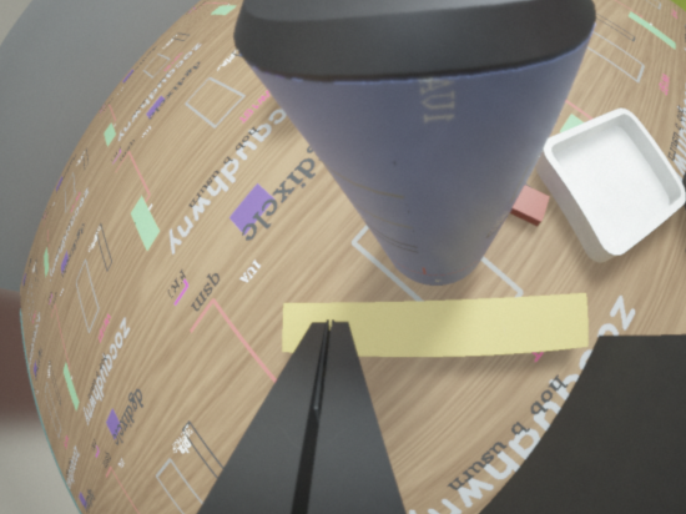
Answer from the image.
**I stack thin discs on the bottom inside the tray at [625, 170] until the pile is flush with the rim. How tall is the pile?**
1.4cm.

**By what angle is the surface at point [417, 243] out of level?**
90 deg.

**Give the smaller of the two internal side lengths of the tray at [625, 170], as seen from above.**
6.2cm.

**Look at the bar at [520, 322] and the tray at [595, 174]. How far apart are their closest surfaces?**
2.4cm.

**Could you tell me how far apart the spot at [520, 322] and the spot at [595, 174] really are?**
10.3cm.

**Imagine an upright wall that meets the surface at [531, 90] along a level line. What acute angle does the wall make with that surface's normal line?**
90 deg.

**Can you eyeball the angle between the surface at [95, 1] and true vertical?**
0 deg.

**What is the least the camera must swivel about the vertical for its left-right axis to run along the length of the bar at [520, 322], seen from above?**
1 deg.

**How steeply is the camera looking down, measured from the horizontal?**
67 deg.

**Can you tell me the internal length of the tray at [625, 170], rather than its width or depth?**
8.1cm.

